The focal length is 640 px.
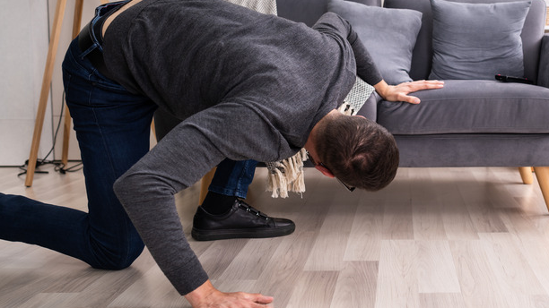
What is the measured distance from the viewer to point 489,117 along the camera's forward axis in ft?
6.81

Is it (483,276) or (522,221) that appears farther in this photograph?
(522,221)

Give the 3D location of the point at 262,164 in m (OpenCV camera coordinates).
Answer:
(-0.04, 0.04, 2.19)

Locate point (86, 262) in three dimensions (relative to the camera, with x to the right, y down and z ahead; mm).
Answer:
(-484, 281, 1619)

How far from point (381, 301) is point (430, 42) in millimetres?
1666

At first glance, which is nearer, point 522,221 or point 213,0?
point 213,0

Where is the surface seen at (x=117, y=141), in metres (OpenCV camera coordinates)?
(-0.36, -0.03, 1.47)

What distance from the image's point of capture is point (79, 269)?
5.36 ft

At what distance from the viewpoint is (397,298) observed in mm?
1387

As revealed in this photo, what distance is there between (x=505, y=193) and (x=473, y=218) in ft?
1.63

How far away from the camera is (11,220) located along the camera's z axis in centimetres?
156

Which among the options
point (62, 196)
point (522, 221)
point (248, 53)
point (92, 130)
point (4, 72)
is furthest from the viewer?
point (4, 72)

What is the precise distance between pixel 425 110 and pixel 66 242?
1.20 metres

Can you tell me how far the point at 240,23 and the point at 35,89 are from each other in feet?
8.32

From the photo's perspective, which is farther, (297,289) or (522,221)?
(522,221)

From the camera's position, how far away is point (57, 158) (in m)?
3.70

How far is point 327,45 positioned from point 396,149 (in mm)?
254

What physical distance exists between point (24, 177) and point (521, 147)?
2.29 m

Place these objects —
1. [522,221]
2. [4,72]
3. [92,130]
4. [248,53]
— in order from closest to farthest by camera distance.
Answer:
1. [248,53]
2. [92,130]
3. [522,221]
4. [4,72]

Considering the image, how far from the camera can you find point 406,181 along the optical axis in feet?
9.61

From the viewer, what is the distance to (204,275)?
1204mm

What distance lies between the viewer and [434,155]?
2132 millimetres

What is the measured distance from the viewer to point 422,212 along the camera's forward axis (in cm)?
226
